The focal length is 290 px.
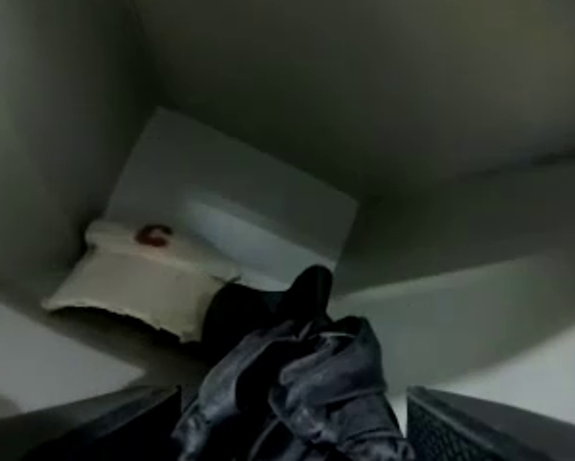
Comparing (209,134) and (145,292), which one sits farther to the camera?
(209,134)

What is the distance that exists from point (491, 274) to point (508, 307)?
0.090ft

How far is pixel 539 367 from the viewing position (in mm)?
114

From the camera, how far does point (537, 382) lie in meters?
0.11

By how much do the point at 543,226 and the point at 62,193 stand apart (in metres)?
0.36

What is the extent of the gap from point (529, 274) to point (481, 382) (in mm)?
70

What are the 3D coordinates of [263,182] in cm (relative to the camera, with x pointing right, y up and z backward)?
(-3.0, 6.0, -35.6)

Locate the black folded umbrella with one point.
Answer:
(296, 434)

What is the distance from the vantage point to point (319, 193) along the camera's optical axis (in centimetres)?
36.9

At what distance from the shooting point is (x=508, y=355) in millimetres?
134

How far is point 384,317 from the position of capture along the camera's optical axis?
10.06 inches

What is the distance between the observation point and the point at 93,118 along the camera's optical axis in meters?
0.23

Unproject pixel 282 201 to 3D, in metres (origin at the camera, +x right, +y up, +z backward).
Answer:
(-0.006, 0.036, -0.360)

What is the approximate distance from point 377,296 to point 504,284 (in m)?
0.14

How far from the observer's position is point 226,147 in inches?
13.70

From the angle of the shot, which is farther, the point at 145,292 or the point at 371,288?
the point at 371,288

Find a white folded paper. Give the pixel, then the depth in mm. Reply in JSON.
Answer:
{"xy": [157, 271], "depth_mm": 225}

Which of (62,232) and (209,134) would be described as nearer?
(62,232)

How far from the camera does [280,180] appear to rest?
360 mm
